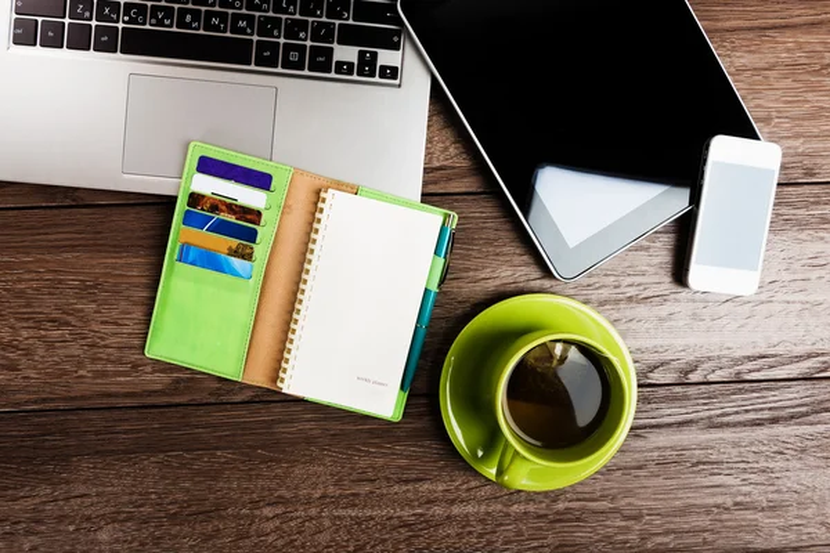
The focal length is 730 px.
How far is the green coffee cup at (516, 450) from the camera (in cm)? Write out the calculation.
Endpoints: (561, 332), (561, 488)
Actual size ≈ 11.4 cm
Size in the image = 488 - 332 = 156 px
Depth = focal length × actual size / size in the image = 730 × 11.4 / 156 = 53.3 cm
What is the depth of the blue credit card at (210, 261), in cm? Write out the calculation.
Endpoints: (178, 251), (252, 272)
Actual size ≈ 6.4 cm
Size in the image = √((252 - 178)² + (272 - 251)²) = 77 px
Depth = focal length × actual size / size in the image = 730 × 6.4 / 77 = 60.7 cm
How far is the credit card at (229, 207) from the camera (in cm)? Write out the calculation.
Endpoints: (188, 199), (261, 218)
Actual size ≈ 6.3 cm
Size in the image = √((261 - 188)² + (218 - 199)²) = 75 px
Depth = focal length × actual size / size in the image = 730 × 6.3 / 75 = 61.3 cm
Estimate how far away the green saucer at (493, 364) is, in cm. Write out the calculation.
Endpoints: (438, 393), (637, 393)
Actual size ≈ 16.5 cm
Size in the image = 637 - 438 = 199 px
Depth = focal length × actual size / size in the image = 730 × 16.5 / 199 = 60.5 cm
